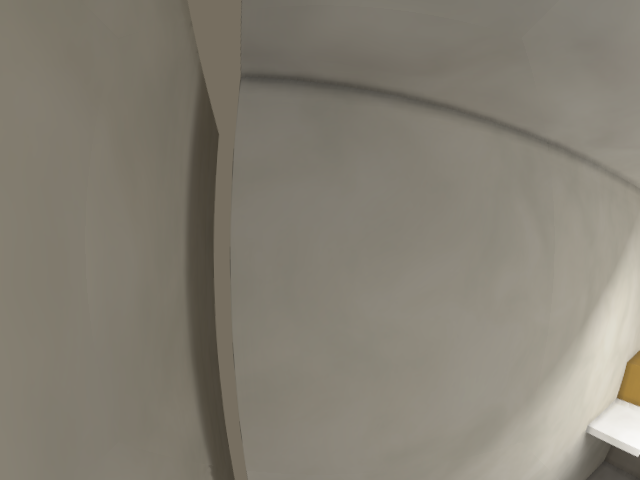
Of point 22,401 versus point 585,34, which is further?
point 585,34

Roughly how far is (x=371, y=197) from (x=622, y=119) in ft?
2.660

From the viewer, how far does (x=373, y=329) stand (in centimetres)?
65.4

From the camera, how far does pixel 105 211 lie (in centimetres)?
22.6

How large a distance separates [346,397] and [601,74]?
0.940 metres

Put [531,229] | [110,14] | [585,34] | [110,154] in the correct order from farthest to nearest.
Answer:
1. [531,229]
2. [585,34]
3. [110,154]
4. [110,14]

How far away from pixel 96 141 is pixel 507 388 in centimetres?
116.1

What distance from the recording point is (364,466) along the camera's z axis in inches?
25.96

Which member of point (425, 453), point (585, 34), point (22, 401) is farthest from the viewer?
point (425, 453)

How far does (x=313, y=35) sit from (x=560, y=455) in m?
2.115

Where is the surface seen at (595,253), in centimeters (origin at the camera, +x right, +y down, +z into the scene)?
(119.9, 5.9, 90.8)

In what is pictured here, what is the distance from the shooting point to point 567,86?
44.9cm

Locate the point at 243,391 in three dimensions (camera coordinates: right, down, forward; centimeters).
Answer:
(-16.9, 33.4, 58.6)

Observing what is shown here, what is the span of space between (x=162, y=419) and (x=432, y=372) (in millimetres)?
643

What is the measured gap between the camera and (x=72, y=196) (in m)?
0.167

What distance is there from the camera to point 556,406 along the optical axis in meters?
0.880

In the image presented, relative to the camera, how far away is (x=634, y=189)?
1.076 m

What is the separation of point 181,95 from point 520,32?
60.9 cm

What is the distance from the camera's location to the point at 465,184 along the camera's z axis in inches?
28.00

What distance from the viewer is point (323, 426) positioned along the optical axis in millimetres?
630

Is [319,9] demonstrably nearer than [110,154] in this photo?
No

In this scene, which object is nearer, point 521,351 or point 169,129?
point 169,129

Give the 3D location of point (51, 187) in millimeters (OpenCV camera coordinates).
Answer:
(-177, -35, 139)
